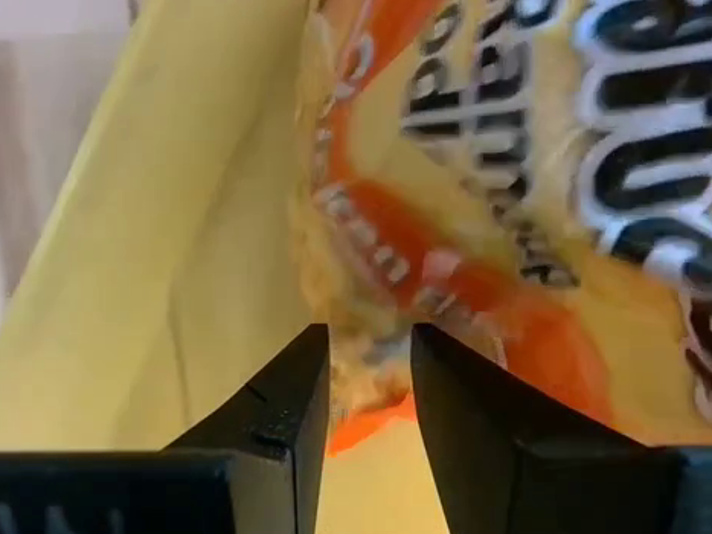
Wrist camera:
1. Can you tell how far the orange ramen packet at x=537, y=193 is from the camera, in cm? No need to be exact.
7 centimetres
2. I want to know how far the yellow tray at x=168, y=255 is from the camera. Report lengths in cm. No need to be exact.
14 centimetres
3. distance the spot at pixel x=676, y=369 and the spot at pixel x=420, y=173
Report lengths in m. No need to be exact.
0.04 metres
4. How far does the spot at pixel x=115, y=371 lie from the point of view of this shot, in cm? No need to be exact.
14 centimetres
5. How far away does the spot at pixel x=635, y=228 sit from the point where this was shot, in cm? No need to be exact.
6 centimetres
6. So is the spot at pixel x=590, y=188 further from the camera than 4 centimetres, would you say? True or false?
true
